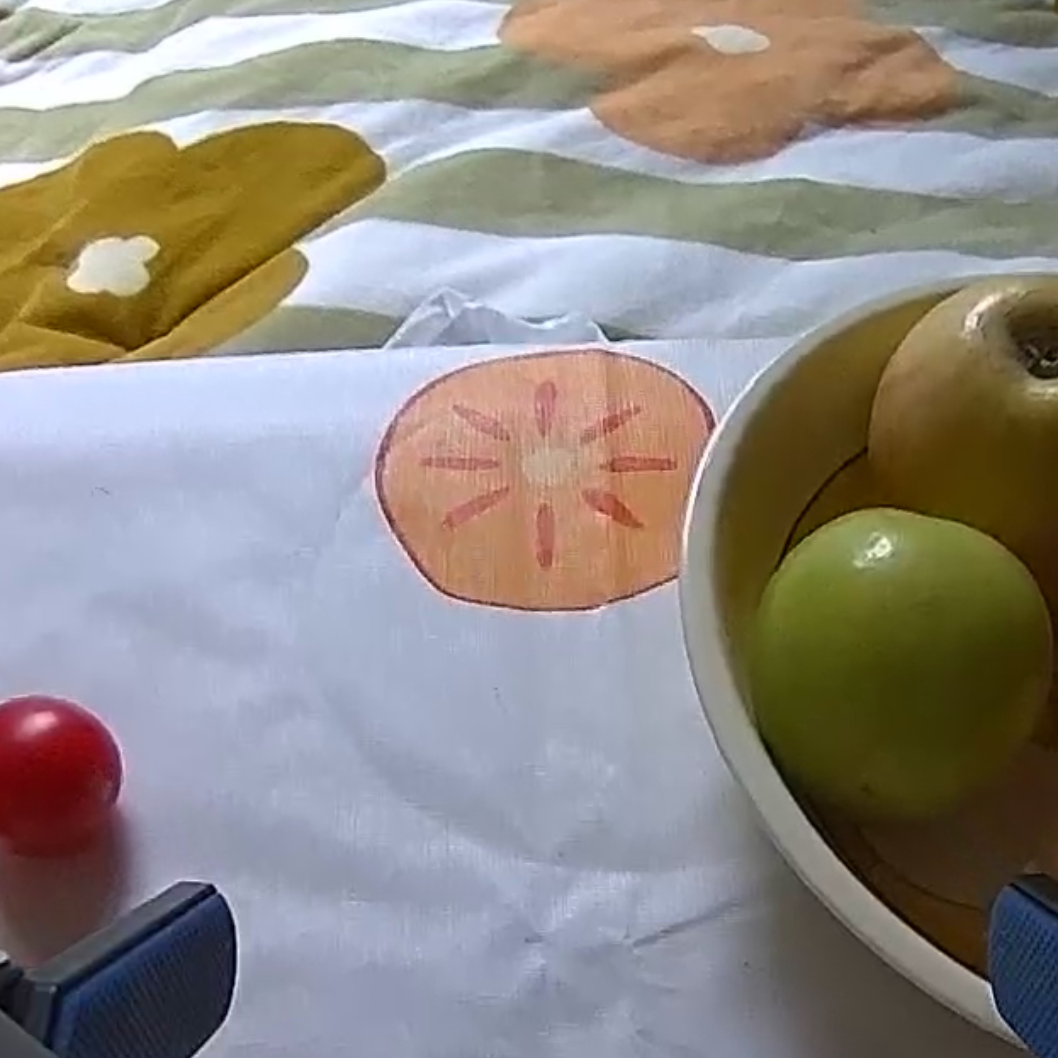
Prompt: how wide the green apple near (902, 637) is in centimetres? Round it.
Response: It's about 5 cm across.

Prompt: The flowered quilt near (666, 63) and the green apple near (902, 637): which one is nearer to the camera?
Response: The green apple is closer.

